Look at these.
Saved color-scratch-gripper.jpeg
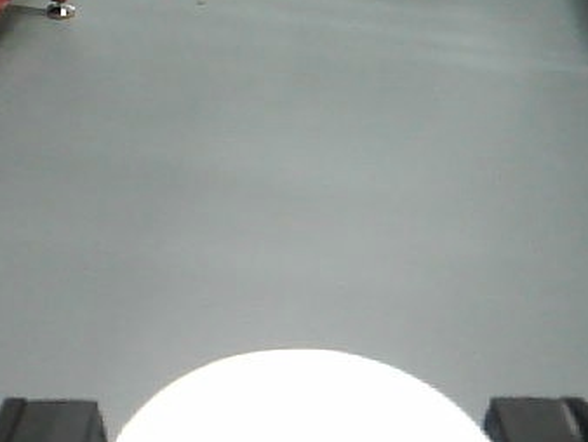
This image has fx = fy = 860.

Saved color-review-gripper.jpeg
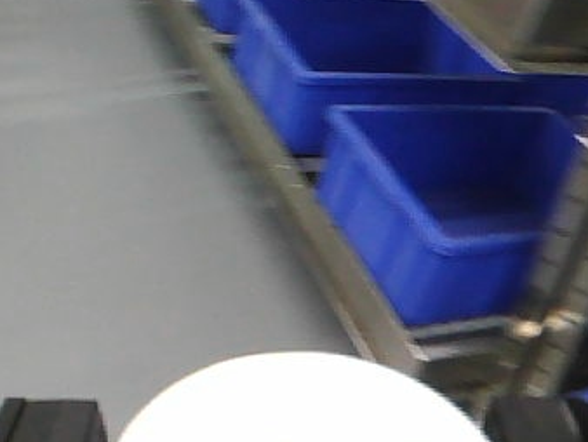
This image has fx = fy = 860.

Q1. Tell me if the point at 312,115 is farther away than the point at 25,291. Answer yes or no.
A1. no

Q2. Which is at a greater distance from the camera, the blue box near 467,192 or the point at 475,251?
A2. blue box near 467,192

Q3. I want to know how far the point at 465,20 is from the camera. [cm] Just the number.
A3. 96

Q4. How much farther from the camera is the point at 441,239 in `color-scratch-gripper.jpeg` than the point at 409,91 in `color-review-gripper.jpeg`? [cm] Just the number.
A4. 43

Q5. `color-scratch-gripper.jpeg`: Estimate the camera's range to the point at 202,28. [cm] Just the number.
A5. 249

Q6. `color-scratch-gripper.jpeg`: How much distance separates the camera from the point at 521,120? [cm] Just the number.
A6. 229

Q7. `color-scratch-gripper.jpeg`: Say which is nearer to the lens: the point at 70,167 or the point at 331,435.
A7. point at 331,435

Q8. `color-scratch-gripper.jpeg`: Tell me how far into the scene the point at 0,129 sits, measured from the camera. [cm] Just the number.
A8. 205

